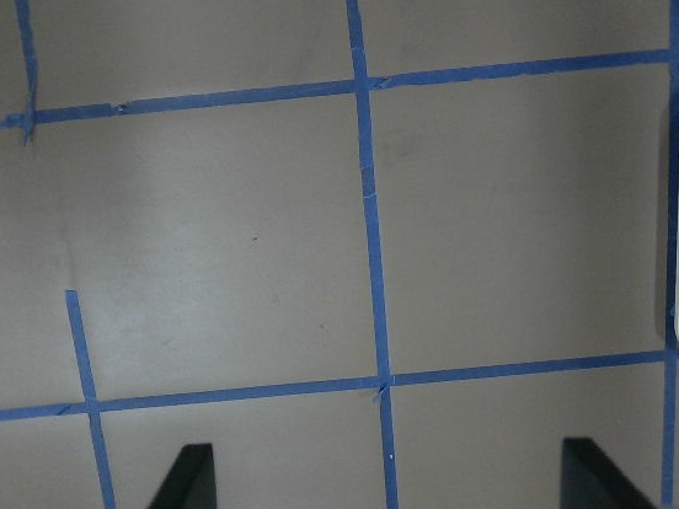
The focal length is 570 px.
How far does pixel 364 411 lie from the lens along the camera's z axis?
483 millimetres

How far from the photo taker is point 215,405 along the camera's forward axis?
0.482 meters

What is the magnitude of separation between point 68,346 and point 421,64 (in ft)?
1.182

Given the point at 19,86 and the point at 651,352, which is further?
the point at 651,352

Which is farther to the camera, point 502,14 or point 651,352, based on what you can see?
point 651,352

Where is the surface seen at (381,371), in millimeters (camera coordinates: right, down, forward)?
(35, 98, 476)

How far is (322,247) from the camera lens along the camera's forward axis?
1.493 ft

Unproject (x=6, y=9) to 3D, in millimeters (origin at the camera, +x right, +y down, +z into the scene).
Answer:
(-246, -181, 419)

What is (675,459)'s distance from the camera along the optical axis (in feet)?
1.614

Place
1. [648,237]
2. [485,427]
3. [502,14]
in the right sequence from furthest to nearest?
[485,427]
[648,237]
[502,14]

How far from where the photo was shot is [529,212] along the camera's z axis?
45.0 centimetres

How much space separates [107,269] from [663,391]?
0.470 metres

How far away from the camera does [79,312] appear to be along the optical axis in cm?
46.5

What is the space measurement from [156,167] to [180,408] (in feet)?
0.659

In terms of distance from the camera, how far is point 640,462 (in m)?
0.492

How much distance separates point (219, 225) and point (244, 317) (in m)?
0.078

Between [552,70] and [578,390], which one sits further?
[578,390]

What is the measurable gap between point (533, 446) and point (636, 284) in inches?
6.35

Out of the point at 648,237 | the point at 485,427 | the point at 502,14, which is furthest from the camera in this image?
the point at 485,427

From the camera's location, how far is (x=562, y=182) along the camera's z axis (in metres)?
0.445

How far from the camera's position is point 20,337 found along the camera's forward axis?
46.9cm

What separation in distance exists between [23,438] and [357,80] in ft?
1.334

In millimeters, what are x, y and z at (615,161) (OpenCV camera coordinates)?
(214, -72, 442)
